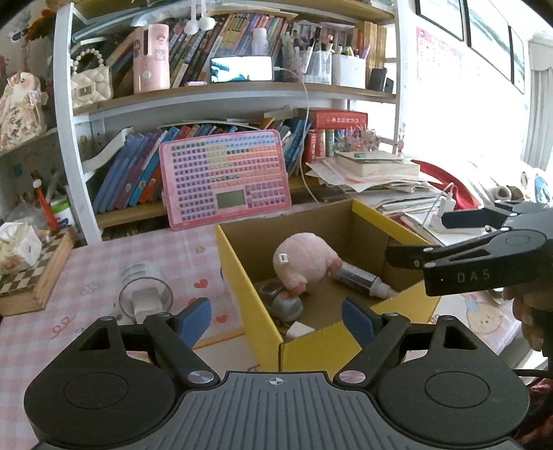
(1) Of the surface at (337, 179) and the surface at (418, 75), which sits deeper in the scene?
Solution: The surface at (418, 75).
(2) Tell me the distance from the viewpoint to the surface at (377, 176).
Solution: 60.8 centimeters.
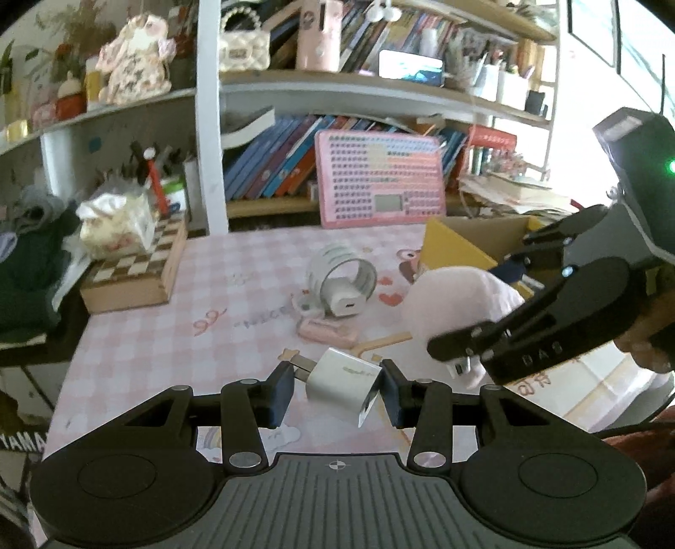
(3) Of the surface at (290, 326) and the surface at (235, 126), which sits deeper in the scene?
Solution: The surface at (235, 126).
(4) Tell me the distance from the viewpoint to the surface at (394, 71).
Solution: 56.5 centimeters.
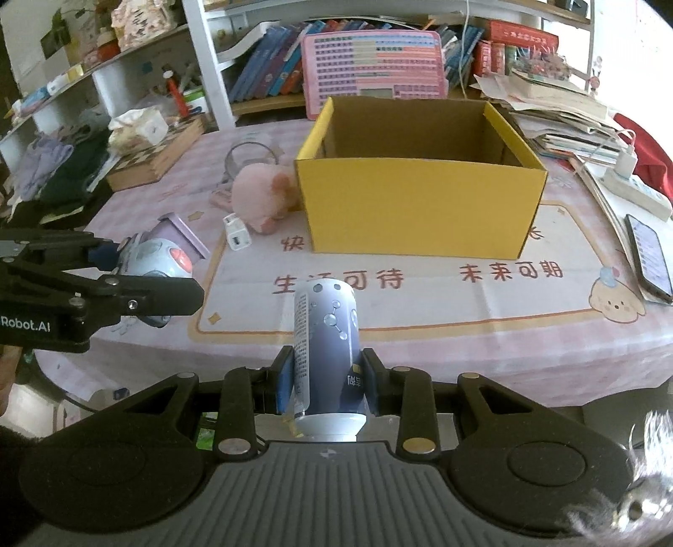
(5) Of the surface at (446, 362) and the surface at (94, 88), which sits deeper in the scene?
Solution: The surface at (94, 88).
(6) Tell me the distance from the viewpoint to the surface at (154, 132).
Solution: 57.3 centimeters.
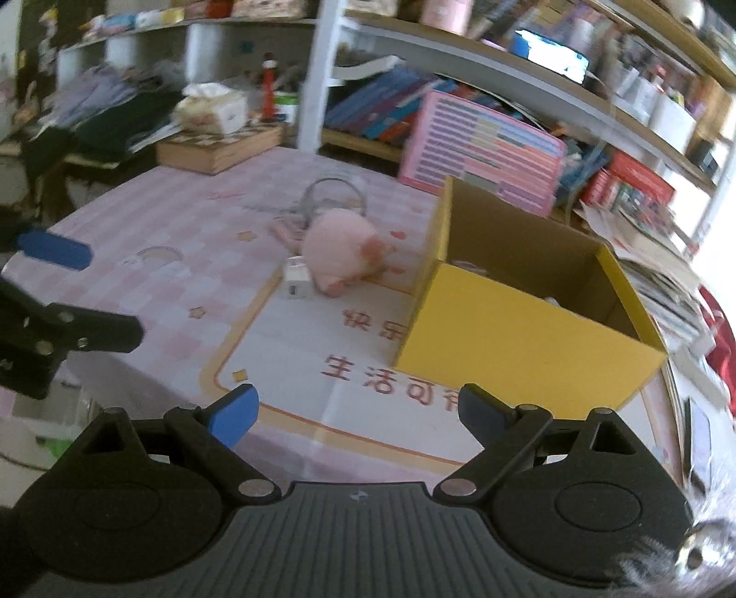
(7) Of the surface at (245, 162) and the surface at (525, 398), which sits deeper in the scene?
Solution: The surface at (245, 162).
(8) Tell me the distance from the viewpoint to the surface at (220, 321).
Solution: 29.9 centimeters.
